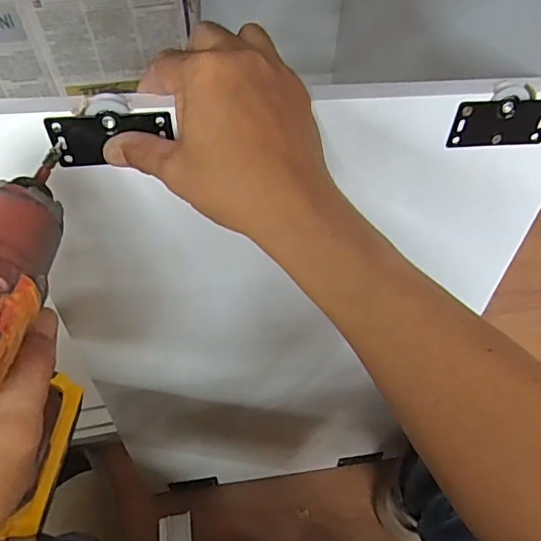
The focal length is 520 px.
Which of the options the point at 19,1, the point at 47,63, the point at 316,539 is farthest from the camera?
the point at 316,539

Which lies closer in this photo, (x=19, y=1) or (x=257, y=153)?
(x=257, y=153)

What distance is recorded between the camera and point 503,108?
1.135 ft

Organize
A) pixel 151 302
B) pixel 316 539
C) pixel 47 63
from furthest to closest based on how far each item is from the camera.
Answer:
1. pixel 316 539
2. pixel 47 63
3. pixel 151 302

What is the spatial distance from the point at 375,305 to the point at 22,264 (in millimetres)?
164

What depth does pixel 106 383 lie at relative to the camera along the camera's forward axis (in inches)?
22.05

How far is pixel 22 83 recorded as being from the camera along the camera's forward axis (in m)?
0.609

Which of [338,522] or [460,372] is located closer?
[460,372]

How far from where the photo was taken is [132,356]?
52.5 cm

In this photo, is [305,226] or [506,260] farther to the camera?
[506,260]

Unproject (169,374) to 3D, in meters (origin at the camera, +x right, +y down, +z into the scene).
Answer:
(-0.107, 0.110, 0.561)

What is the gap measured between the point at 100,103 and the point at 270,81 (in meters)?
0.110

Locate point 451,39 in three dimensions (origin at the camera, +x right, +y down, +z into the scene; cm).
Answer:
(16.9, -21.7, 47.5)

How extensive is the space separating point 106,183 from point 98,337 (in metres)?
0.183

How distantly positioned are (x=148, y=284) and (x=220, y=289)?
6.1 cm

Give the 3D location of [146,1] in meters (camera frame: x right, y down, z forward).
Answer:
(-0.132, -0.287, 0.553)

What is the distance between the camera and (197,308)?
47.6 cm

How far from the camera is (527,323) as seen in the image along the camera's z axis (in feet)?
3.360

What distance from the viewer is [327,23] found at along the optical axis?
779 millimetres

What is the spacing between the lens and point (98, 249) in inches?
15.83

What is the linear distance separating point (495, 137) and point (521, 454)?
225 mm

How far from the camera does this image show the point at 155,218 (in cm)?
38.6

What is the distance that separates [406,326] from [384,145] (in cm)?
15.5
